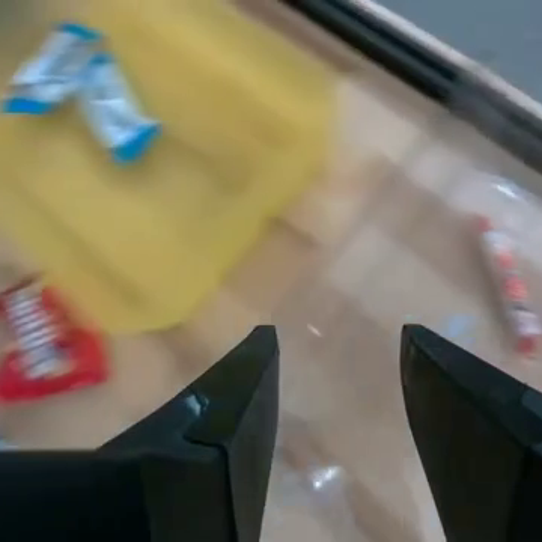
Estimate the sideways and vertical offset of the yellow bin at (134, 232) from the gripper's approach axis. To line the gripper up with the yellow bin at (134, 232) in its own frame, it should move 12.5 cm to the left and 3.7 cm down.
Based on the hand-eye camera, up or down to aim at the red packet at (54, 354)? In the wrist camera frame, the gripper points at the red packet at (54, 354) by going down.
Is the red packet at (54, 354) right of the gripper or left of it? Relative to the end effector, the red packet at (54, 354) falls on the left.
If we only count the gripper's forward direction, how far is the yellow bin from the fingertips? Along the gripper's pointing direction, the yellow bin lies ahead of the fingertips by 22.0 cm.
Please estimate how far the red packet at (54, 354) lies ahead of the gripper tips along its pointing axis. Measured along the approach axis, the fingertips are short of the red packet at (54, 354) by 16.4 cm.
